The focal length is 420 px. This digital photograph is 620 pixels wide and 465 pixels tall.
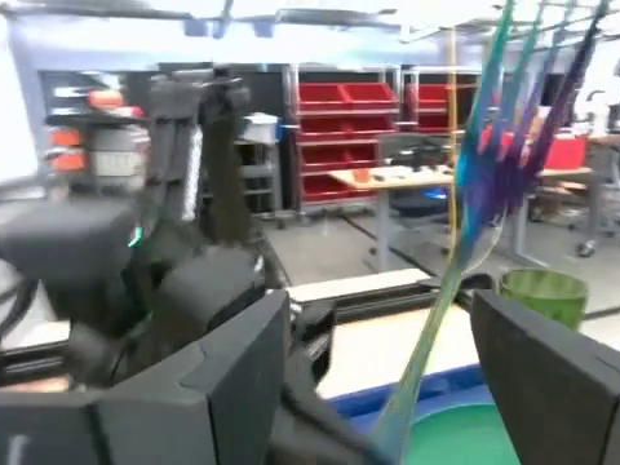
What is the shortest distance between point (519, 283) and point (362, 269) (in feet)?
8.194

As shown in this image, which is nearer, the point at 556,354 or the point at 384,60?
the point at 556,354

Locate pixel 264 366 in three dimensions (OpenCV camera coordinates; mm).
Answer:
(-9, 26, 82)

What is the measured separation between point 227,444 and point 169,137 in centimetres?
33.9

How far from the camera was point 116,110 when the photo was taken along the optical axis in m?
2.333

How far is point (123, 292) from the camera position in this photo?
235 millimetres

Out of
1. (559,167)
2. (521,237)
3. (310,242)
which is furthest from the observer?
(310,242)

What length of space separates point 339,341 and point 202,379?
57.9 centimetres

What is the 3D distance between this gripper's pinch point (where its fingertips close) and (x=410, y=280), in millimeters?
713

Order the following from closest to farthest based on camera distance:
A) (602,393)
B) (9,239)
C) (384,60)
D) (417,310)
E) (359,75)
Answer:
1. (602,393)
2. (9,239)
3. (417,310)
4. (359,75)
5. (384,60)

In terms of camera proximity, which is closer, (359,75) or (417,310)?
(417,310)

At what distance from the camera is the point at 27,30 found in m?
4.086

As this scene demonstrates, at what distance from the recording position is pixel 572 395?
2.52 inches

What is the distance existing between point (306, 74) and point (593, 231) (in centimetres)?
278.2

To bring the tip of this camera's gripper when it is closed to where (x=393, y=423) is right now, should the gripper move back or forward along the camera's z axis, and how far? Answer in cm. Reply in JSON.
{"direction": "forward", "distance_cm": 7.8}

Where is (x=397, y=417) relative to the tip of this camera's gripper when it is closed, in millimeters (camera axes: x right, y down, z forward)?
(21, 64, 77)

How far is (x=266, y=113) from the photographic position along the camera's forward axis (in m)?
3.822

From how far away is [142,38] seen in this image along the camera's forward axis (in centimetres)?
428.8

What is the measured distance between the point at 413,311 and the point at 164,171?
491 millimetres

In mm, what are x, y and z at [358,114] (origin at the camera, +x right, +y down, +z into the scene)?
(462, -1115, 3925)

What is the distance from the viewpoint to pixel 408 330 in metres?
0.643

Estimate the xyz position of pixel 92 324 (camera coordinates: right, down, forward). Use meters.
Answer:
(-0.122, 0.052, 0.242)

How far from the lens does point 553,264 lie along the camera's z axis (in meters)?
2.921

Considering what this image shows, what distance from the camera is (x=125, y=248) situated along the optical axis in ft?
0.746

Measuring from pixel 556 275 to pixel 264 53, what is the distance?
4.518m

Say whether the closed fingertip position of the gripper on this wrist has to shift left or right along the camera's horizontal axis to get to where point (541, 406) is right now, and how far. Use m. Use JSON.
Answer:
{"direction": "right", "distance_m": 0.024}

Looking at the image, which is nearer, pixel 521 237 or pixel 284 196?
pixel 521 237
